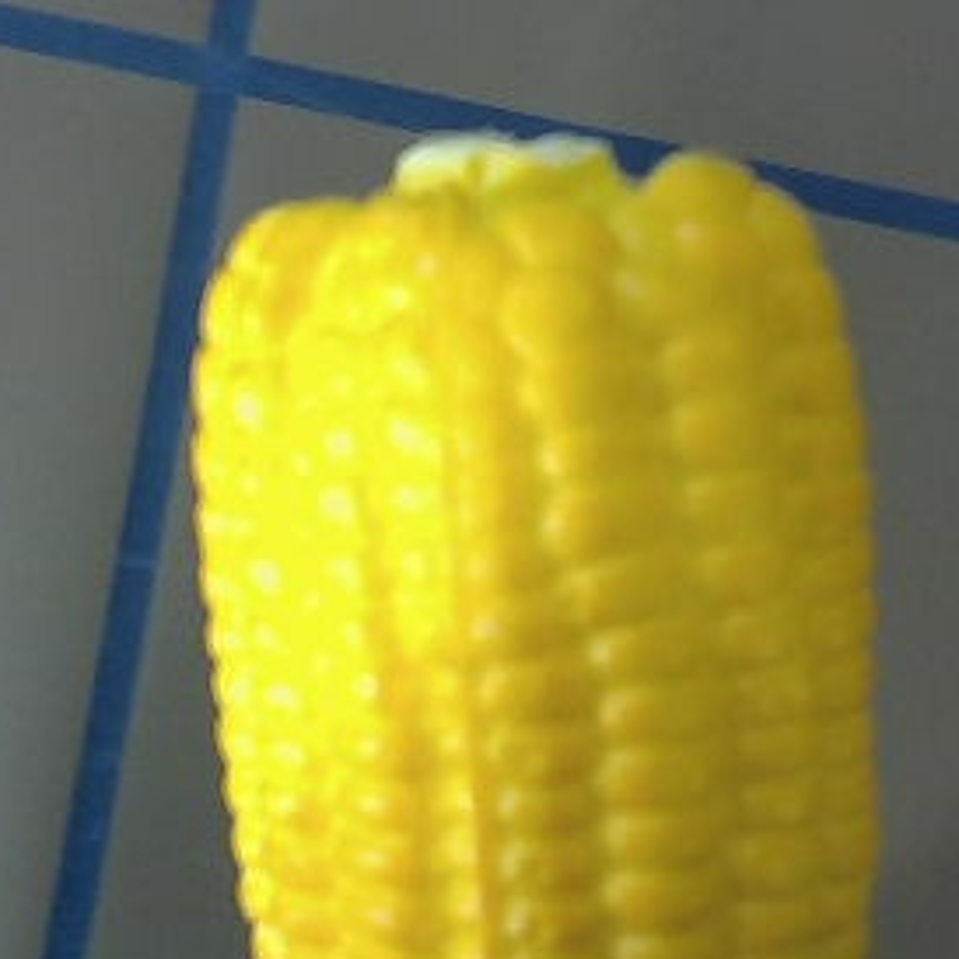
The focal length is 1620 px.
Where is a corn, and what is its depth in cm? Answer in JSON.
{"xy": [530, 474], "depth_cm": 10.4}
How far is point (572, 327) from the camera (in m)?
0.104
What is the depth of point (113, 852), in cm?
38.1
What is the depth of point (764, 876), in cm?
11.2
